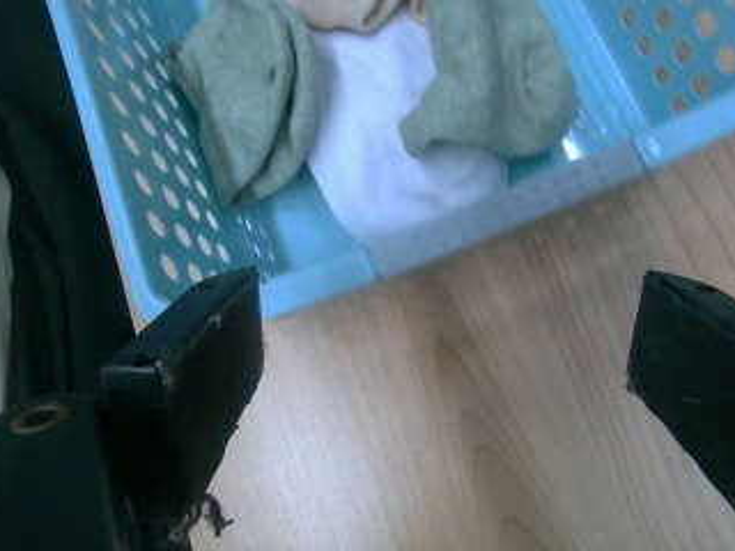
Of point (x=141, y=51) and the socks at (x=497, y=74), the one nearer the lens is the socks at (x=497, y=74).
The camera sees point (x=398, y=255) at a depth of 136 mm.
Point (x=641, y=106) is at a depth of 213 mm.
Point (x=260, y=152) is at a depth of 202 mm.
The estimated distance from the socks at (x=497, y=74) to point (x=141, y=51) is 144 mm.
